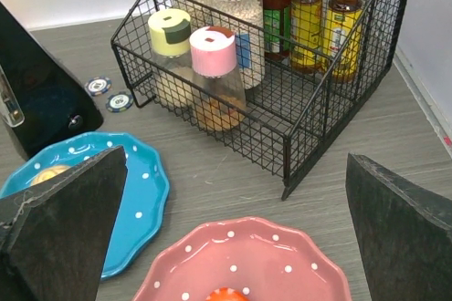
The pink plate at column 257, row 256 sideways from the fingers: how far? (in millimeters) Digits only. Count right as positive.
18
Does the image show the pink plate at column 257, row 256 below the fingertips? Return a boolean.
True
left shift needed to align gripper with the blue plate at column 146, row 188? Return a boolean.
True
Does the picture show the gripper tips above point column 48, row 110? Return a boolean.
False
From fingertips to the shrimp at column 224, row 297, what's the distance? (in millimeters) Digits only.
241
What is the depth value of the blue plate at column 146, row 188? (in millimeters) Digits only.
445
